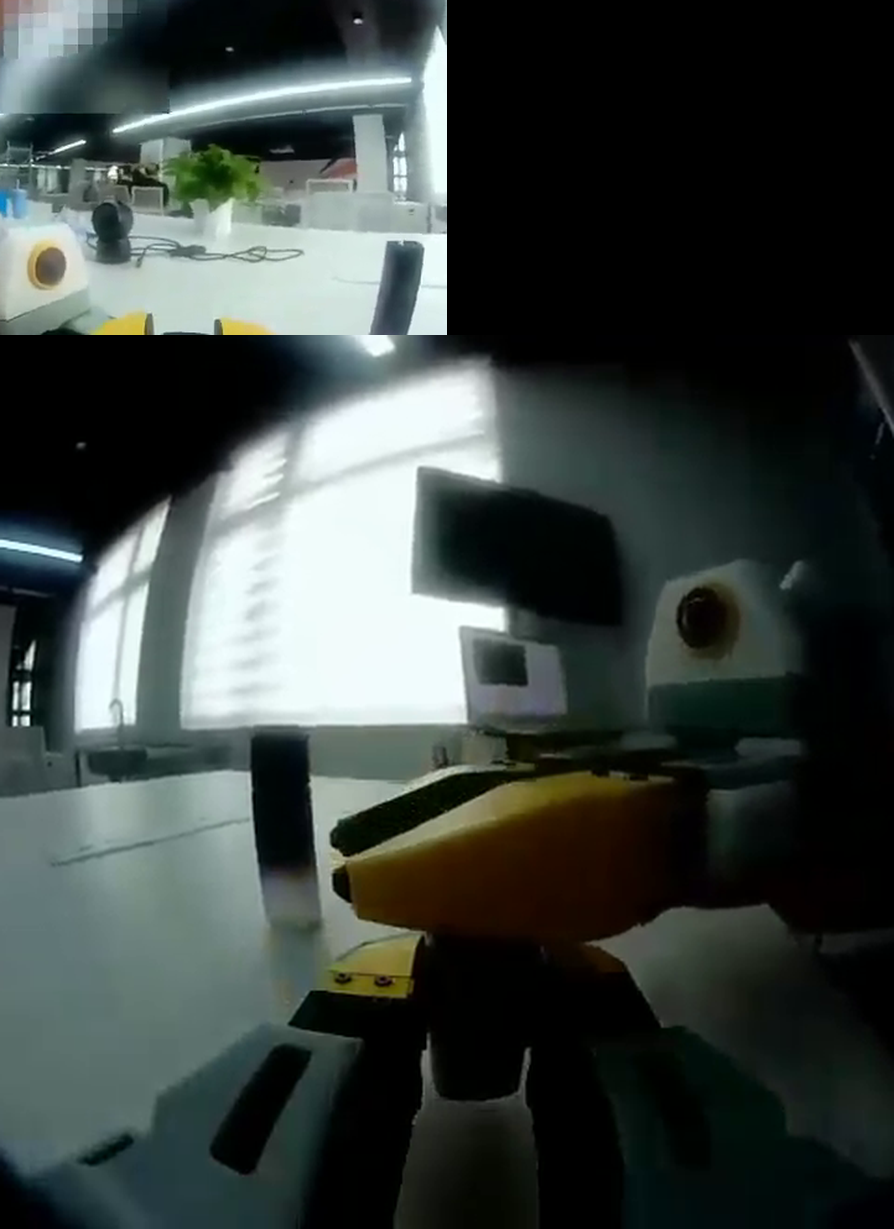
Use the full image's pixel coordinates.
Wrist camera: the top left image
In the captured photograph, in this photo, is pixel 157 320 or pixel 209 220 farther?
pixel 209 220

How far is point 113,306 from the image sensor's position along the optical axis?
302 millimetres

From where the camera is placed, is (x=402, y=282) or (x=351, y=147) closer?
(x=402, y=282)

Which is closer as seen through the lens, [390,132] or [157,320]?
[157,320]

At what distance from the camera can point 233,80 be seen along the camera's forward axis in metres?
3.67

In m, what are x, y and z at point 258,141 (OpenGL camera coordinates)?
(0.683, 0.512, -5.108)

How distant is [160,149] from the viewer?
493.1cm

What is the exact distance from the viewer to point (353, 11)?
2039 millimetres

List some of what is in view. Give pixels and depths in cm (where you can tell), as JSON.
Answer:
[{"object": "cable", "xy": [203, 255]}, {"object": "potted plant", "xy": [213, 185], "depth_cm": 83.0}, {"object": "tall dark cosmetic bottle", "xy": [393, 302], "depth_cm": 14.4}, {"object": "white tabletop", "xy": [281, 289], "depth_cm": 38.6}]

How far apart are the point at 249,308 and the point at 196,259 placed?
27.4 centimetres

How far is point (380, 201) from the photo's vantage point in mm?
1201

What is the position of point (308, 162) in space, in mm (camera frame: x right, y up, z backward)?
(1635, 114, -4840)

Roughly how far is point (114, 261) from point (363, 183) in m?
4.70

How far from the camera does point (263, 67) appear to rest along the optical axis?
3.28m

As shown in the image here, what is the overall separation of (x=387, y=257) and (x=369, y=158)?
4821 mm

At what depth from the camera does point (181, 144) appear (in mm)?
4991

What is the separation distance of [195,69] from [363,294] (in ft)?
11.31

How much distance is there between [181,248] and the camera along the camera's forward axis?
0.61 meters
